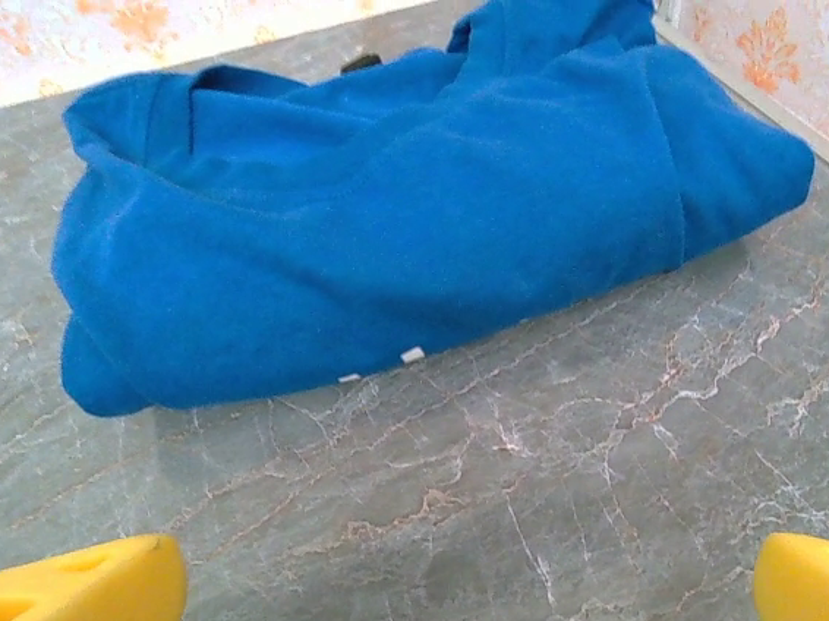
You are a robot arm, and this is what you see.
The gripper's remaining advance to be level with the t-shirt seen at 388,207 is 11 centimeters.
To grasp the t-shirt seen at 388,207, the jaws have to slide left.
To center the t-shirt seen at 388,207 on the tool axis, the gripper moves 2 centimeters left and 3 centimeters up.
